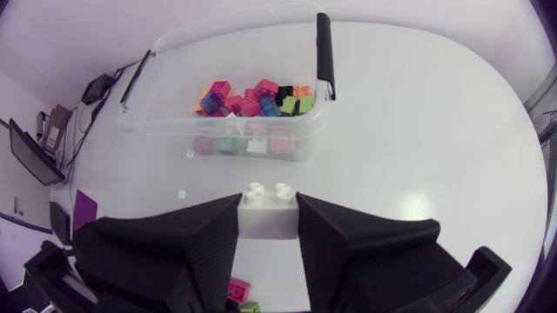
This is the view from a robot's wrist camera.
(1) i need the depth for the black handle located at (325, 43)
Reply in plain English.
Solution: From where the picture was taken, the black handle located at (325, 43) is about 16.1 centimetres away.
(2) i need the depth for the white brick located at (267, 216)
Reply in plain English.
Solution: From where the picture was taken, the white brick located at (267, 216) is about 9.6 centimetres away.
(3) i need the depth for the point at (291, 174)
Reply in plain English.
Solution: From where the picture was taken, the point at (291, 174) is about 31.2 centimetres away.
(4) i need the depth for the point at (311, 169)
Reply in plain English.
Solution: From where the picture was taken, the point at (311, 169) is about 30.7 centimetres away.
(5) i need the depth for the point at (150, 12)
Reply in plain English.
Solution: From where the picture was taken, the point at (150, 12) is about 42.3 centimetres away.
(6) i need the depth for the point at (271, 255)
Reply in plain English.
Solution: From where the picture was taken, the point at (271, 255) is about 27.3 centimetres away.
